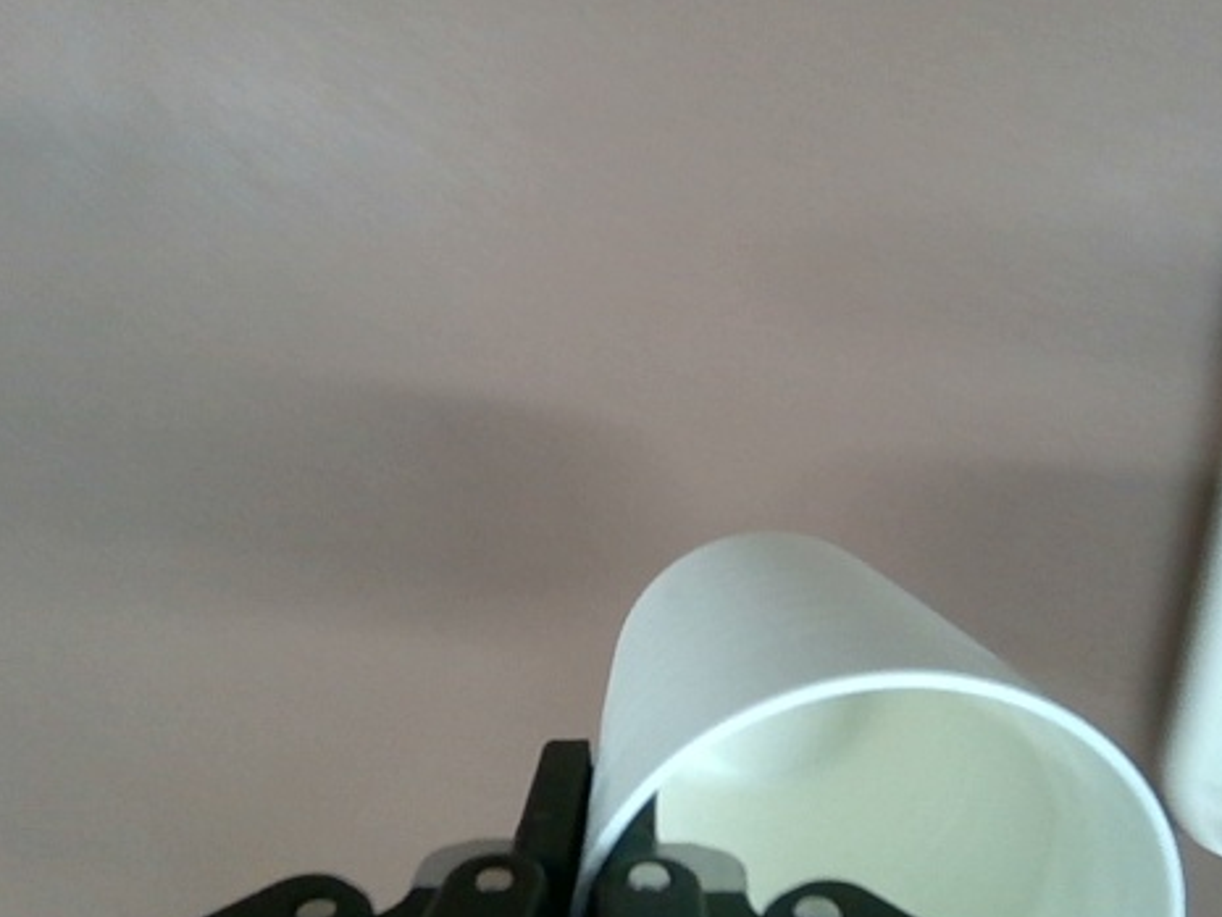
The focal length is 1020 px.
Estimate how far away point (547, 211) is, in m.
0.294
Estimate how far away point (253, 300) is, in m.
0.306
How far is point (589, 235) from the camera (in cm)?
29.5
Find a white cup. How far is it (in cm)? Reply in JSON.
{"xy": [818, 731], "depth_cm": 21.5}
